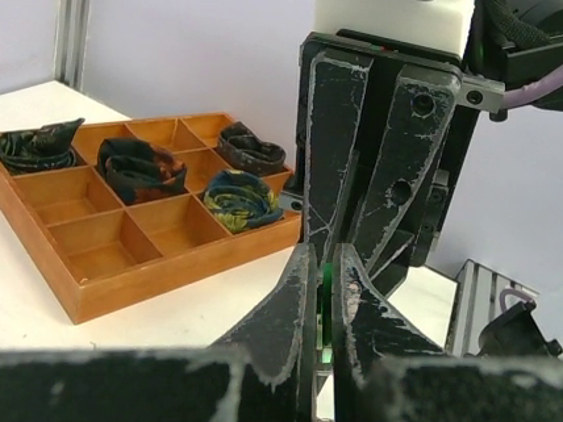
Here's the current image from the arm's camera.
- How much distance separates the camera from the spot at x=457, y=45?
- Approx. 174 millimeters.
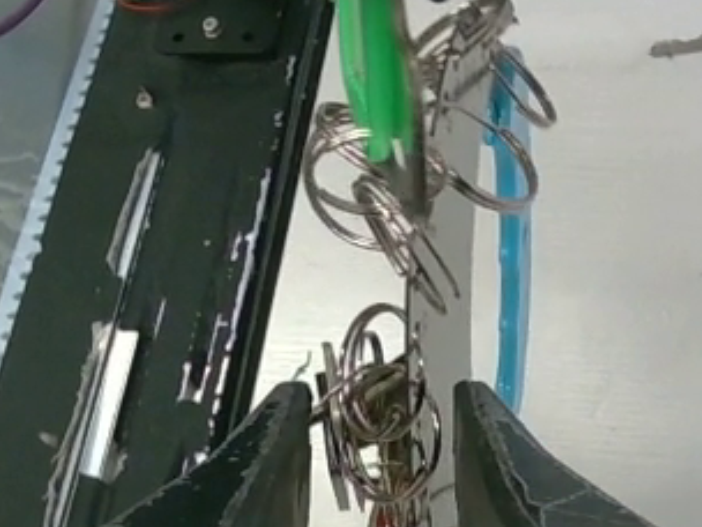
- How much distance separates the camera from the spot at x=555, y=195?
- Approx. 413 millimeters.
